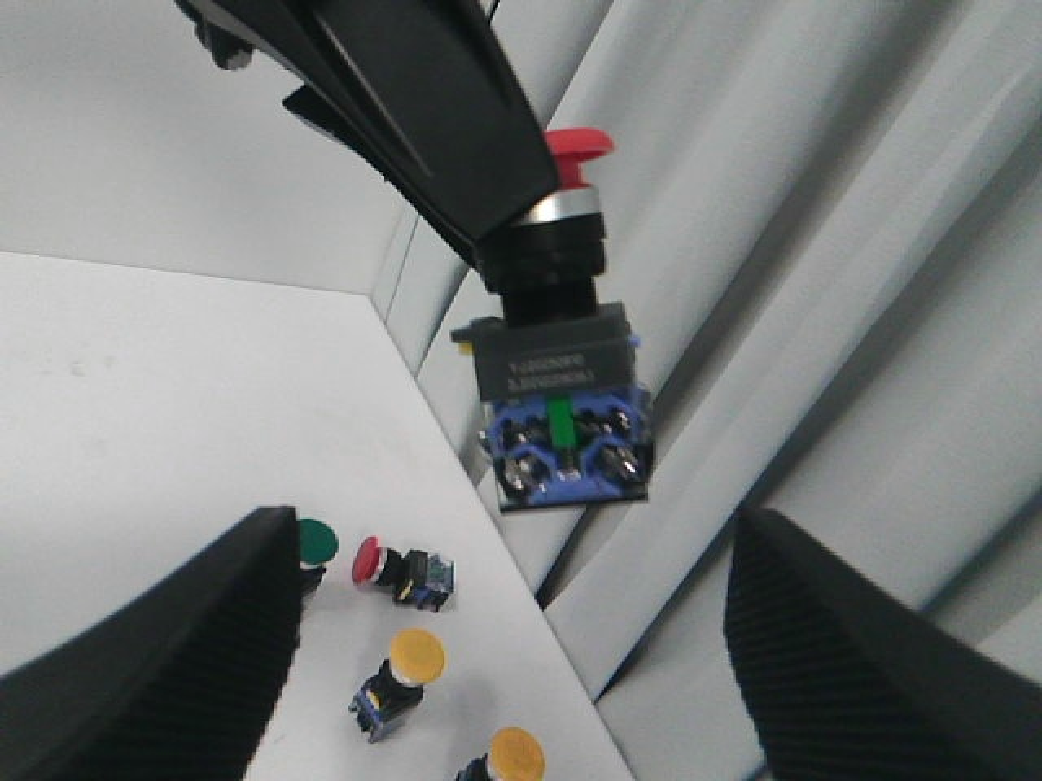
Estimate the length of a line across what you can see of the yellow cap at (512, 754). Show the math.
Physical size ≈ 3.5 cm
Edges: (490, 754), (542, 754)
Size in pixels = 542 - 490 = 52 px
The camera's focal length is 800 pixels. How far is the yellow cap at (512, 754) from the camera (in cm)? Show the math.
Distance from the camera = focal length × physical size / size in pixels = 800 × 3.5 / 52 = 53.8 cm
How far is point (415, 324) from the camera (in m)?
0.898
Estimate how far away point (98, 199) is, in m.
0.748
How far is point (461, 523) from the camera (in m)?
0.757
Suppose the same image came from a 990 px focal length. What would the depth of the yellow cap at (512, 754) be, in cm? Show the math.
Distance from the camera = focal length × physical size / size in pixels = 990 × 3.5 / 52 = 66.6 cm
